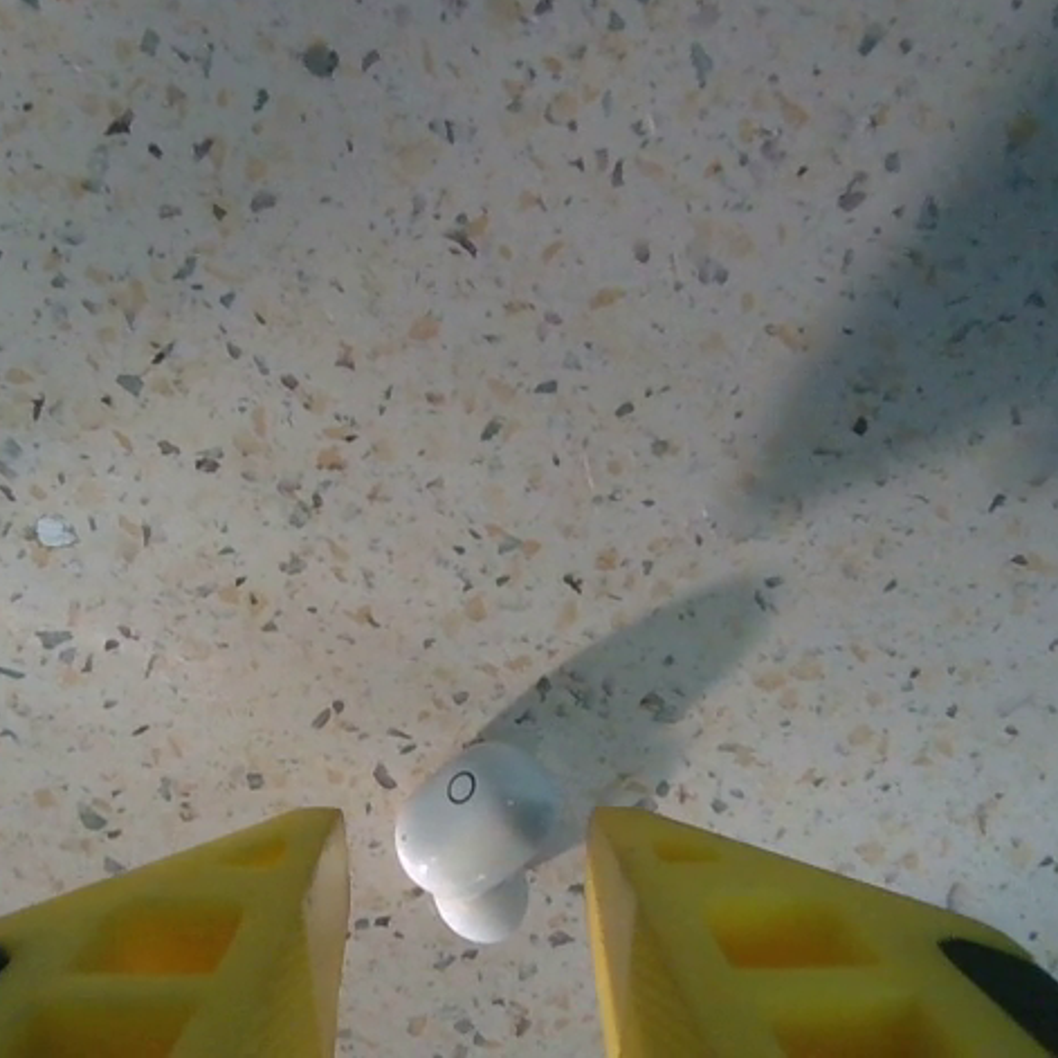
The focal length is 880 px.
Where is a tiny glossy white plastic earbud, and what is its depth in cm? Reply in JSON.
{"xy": [479, 823], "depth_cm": 10.2}
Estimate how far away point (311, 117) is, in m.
0.096
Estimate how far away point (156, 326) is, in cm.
10.1
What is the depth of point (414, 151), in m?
0.098
